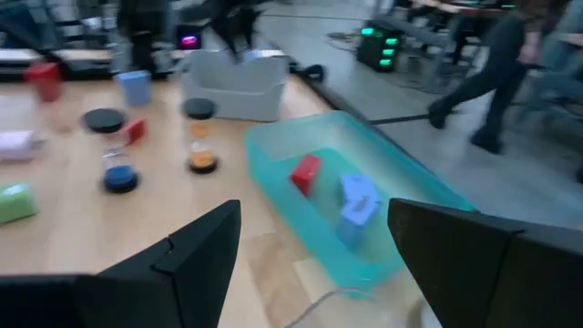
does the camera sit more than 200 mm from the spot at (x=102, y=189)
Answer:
Yes
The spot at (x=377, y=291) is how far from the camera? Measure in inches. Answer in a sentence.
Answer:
From the lens, the spot at (x=377, y=291) is about 12.5 in away.
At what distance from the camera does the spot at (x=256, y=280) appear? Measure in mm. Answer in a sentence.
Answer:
The camera sees the spot at (x=256, y=280) at a depth of 308 mm.
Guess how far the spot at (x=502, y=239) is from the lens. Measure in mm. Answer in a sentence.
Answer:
The range from the camera to the spot at (x=502, y=239) is 60 mm.
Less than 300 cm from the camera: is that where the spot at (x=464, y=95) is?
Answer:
Yes
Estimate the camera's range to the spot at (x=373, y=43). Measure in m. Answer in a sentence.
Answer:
The depth of the spot at (x=373, y=43) is 3.416 m.
